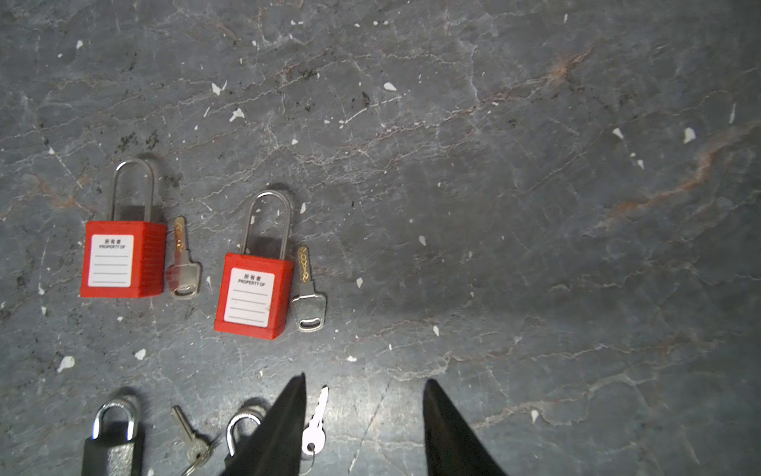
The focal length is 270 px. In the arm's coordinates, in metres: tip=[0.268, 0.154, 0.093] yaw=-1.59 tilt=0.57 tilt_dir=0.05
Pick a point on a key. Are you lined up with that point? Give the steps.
Key: at (183, 273)
Spot straight below the gripper: (366, 331)
Error right in the image: about -0.125 m
Error up in the image: about 0.038 m
Image right, in the arm's axes = (cos(yaw), sin(yaw)) = (cos(-1.59), sin(-1.59)) = (-0.019, -1.000)
Image up, in the arm's axes = (-sin(yaw), cos(yaw)) = (1.000, -0.019)
Move = error right * image right + error up * image up = -0.125 * (-0.019, -1.000) + 0.038 * (1.000, -0.019) = (0.040, 0.124) m
Goal = tip + move = (0.268, 0.154) + (0.040, 0.124) = (0.308, 0.278) m
Length of the move = sqrt(0.040^2 + 0.124^2) = 0.130 m
Lined up (within 0.02 m)? 0.130 >= 0.02, so no
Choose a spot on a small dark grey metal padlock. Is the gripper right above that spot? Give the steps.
Small dark grey metal padlock: at (115, 445)
Spot straight below the gripper: (366, 331)
Error right in the image: about -0.158 m
Error up in the image: about -0.062 m
Image right, in the arm's axes = (cos(yaw), sin(yaw)) = (cos(-1.59), sin(-1.59)) = (-0.019, -1.000)
Image up, in the arm's axes = (-sin(yaw), cos(yaw)) = (1.000, -0.019)
Move = error right * image right + error up * image up = -0.158 * (-0.019, -1.000) + (-0.062) * (1.000, -0.019) = (-0.059, 0.159) m
Goal = tip + move = (0.268, 0.154) + (-0.059, 0.159) = (0.209, 0.313) m
Length of the move = sqrt((-0.059)^2 + 0.159^2) = 0.170 m
Lined up (within 0.02 m)? 0.170 >= 0.02, so no
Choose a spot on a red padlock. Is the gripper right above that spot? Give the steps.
Red padlock: at (252, 308)
Spot straight below the gripper: (366, 331)
Error right in the image: about -0.069 m
Error up in the image: about 0.018 m
Image right, in the arm's axes = (cos(yaw), sin(yaw)) = (cos(-1.59), sin(-1.59)) = (-0.019, -1.000)
Image up, in the arm's axes = (-sin(yaw), cos(yaw)) = (1.000, -0.019)
Move = error right * image right + error up * image up = -0.069 * (-0.019, -1.000) + 0.018 * (1.000, -0.019) = (0.019, 0.069) m
Goal = tip + move = (0.268, 0.154) + (0.019, 0.069) = (0.287, 0.223) m
Length of the move = sqrt(0.019^2 + 0.069^2) = 0.072 m
Lined up (within 0.02 m)? 0.072 >= 0.02, so no
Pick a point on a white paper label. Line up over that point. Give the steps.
White paper label: at (112, 248)
Spot straight below the gripper: (366, 331)
Error right in the image: about -0.159 m
Error up in the image: about 0.052 m
Image right, in the arm's axes = (cos(yaw), sin(yaw)) = (cos(-1.59), sin(-1.59)) = (-0.019, -1.000)
Image up, in the arm's axes = (-sin(yaw), cos(yaw)) = (1.000, -0.019)
Move = error right * image right + error up * image up = -0.159 * (-0.019, -1.000) + 0.052 * (1.000, -0.019) = (0.055, 0.158) m
Goal = tip + move = (0.268, 0.154) + (0.055, 0.158) = (0.323, 0.312) m
Length of the move = sqrt(0.055^2 + 0.158^2) = 0.167 m
Lined up before moving (within 0.02 m)? 0.167 >= 0.02, so no
